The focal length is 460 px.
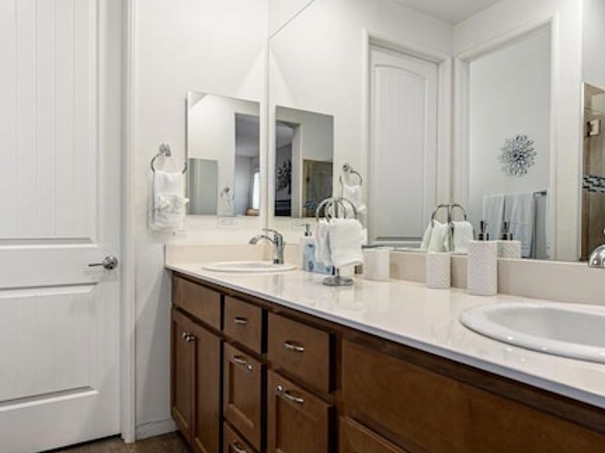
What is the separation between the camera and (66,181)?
2228mm

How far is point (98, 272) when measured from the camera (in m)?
2.29

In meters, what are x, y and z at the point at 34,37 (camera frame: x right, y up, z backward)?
(-1.16, 0.83, -2.17)

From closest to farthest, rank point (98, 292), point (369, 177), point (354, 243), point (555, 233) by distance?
point (555, 233) < point (354, 243) < point (369, 177) < point (98, 292)

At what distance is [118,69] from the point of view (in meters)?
2.34

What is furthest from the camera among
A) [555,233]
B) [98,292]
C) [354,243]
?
[98,292]

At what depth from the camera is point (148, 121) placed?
7.64 feet

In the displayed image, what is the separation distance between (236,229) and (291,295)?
1315 millimetres

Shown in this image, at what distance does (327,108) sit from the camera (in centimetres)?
220

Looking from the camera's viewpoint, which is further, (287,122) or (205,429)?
(287,122)

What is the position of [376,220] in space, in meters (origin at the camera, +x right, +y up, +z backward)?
(0.30, 0.02, -1.84)

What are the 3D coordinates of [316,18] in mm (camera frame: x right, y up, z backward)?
(75, 990, -2233)

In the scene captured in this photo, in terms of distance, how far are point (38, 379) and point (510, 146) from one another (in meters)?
2.17

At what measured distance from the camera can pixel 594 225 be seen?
1087 mm

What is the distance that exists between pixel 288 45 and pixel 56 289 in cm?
163

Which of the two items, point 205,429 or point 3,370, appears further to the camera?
point 3,370

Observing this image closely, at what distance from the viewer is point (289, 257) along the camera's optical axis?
240cm

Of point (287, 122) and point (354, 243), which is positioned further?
point (287, 122)

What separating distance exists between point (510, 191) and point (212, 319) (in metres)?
1.11

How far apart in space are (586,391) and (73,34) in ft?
8.07

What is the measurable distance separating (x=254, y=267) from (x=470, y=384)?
1699mm

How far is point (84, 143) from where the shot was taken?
7.44 feet

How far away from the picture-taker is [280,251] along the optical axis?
232cm
